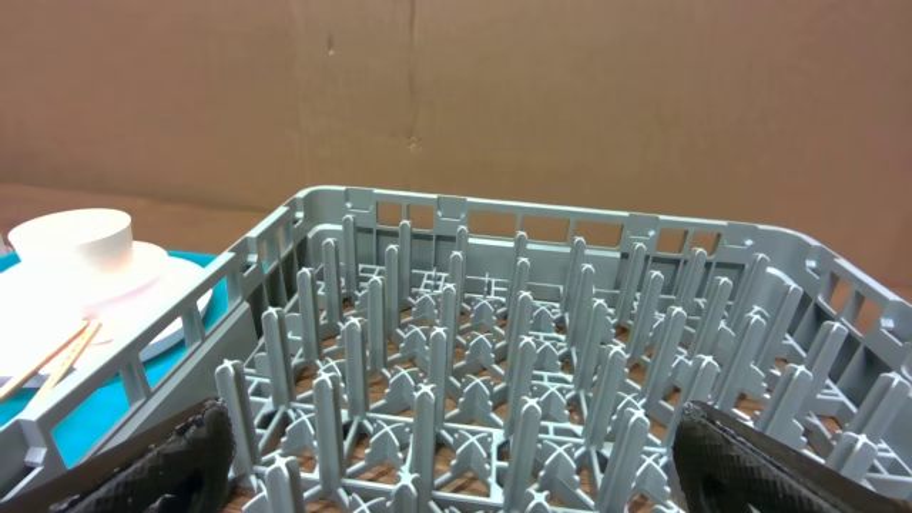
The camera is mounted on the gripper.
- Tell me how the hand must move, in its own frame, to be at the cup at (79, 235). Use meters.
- left: 0.292 m, down: 0.063 m, forward: 0.256 m
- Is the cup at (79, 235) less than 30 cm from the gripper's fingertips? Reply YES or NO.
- NO
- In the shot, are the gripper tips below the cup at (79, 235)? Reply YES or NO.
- YES
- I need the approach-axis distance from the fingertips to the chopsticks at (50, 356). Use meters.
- 0.189 m
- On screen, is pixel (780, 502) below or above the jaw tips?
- below
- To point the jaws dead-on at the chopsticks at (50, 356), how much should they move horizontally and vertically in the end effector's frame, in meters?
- left: 0.284 m, down: 0.128 m
